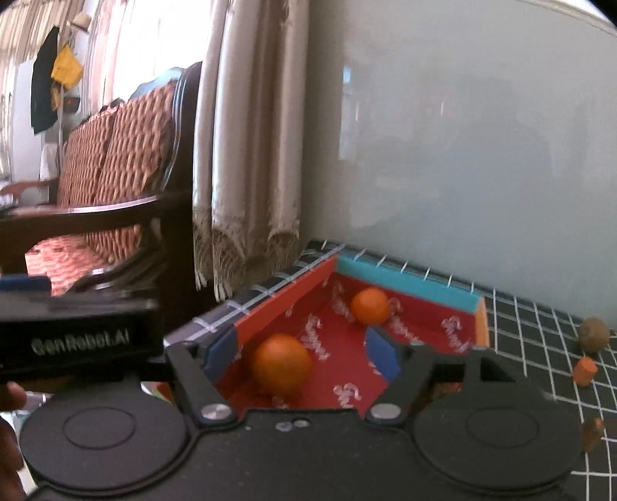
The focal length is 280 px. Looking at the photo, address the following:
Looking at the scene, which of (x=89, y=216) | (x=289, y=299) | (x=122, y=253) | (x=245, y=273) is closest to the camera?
(x=289, y=299)

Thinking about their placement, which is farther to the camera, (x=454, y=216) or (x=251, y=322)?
(x=454, y=216)

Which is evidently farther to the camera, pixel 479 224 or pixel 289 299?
pixel 479 224

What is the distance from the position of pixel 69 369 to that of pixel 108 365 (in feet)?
0.05

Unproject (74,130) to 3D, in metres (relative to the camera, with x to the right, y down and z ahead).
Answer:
(-1.407, -0.820, 1.211)

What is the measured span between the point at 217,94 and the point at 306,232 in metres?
0.33

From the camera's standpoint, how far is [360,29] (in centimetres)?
40.3

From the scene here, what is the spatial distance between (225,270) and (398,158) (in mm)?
374

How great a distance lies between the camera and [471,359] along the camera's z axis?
0.08 meters

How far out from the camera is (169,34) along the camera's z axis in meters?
0.78

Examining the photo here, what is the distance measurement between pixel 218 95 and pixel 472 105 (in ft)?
1.39

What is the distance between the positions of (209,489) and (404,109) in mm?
522

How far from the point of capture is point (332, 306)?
32.1cm

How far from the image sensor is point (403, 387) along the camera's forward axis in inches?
2.56

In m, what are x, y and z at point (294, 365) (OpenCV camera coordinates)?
(-0.006, 0.071, 0.193)

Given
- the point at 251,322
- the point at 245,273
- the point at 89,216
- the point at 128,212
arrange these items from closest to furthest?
the point at 251,322 < the point at 89,216 < the point at 128,212 < the point at 245,273

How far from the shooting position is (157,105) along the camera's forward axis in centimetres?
57.8

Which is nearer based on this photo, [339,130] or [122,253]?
[339,130]

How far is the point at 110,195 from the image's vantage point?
0.72 meters

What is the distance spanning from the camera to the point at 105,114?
2.675ft

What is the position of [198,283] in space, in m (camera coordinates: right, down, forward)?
(-0.219, 0.042, 0.578)

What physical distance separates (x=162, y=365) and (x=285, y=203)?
1.563ft

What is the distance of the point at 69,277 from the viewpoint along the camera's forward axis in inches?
22.74
